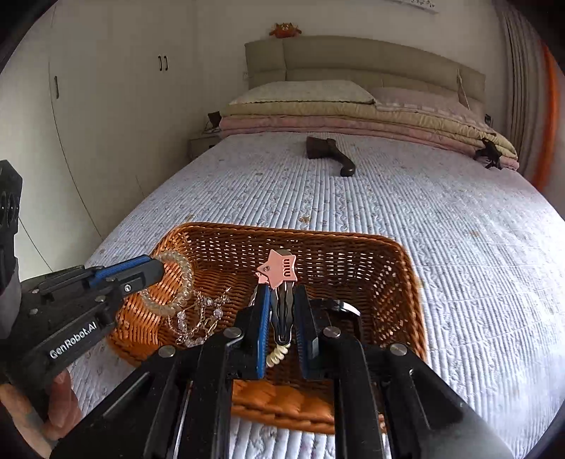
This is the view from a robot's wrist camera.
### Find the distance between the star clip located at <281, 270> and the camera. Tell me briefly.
The distance from the camera to the star clip located at <281, 270> is 12.3 cm.

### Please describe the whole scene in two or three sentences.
A brown woven basket containing several accessories rests on a bed with a pale, ribbed cover, and a black gripper holds an item with a pink star above it. A dark, curved object lies farther back on the bed, near folded bedding, a pillow and a padded headboard. White cabinets stand on the left, and a curtain hangs on the right.

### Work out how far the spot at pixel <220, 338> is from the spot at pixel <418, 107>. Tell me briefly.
Between the spot at pixel <220, 338> and the spot at pixel <418, 107>, the distance is 115.6 cm.

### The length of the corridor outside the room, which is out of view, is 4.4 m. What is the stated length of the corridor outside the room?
The stated length of the corridor is 4.4 m.

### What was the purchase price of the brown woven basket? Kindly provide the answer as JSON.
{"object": "brown woven basket", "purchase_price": null, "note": "The price cannot be determined from the photo."}

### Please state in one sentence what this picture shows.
The picture shows a black gripper holding an item with a pink star above a brown woven basket of accessories on a bed.

